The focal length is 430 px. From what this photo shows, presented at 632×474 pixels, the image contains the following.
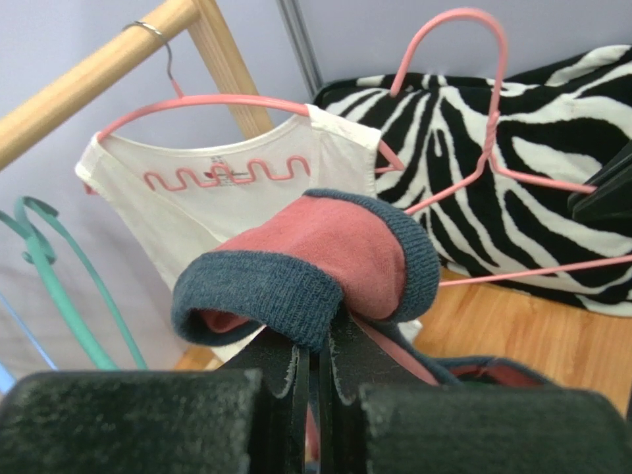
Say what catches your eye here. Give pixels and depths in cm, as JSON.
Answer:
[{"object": "wooden rail", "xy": [39, 108], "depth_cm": 33.2}, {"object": "folded strap", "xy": [326, 257], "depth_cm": 11.1}]

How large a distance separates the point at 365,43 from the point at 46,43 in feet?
1.754

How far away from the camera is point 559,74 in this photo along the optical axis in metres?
0.638

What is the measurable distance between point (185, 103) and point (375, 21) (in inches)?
19.53

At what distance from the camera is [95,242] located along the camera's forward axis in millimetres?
643

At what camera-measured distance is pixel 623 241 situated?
1.997 feet

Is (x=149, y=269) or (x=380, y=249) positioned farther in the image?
(x=149, y=269)

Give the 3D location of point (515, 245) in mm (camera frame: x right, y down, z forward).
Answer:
(310, 14, 658)

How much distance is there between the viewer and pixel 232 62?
0.448 m

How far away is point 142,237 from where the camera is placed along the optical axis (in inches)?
23.25

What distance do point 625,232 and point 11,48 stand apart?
0.839 metres

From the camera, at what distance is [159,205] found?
0.560 m

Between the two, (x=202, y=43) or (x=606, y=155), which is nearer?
(x=202, y=43)

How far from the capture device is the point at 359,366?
0.079 m

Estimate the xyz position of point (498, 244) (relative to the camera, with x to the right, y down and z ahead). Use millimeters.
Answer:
(288, 12, 673)

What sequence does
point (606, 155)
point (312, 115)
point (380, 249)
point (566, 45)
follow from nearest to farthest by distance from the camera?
1. point (380, 249)
2. point (312, 115)
3. point (606, 155)
4. point (566, 45)

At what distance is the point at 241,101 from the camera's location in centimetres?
45.2

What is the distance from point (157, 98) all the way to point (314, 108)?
14.04 inches
